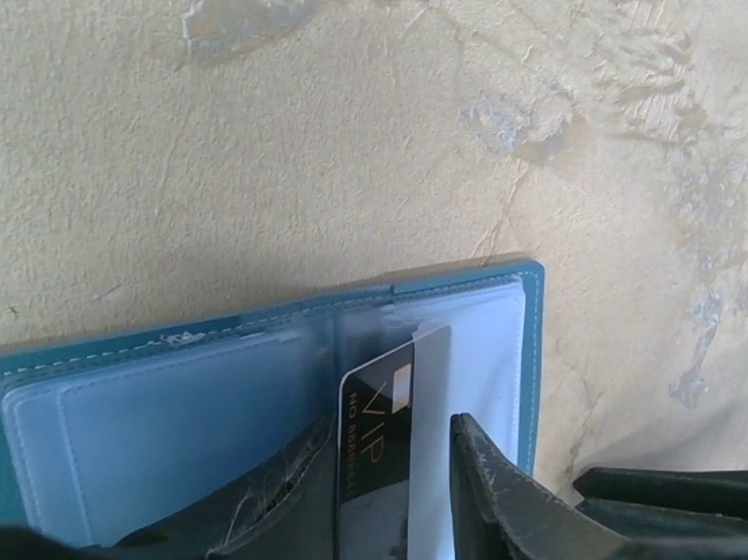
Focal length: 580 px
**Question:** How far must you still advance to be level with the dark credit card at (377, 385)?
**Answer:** 0.005 m

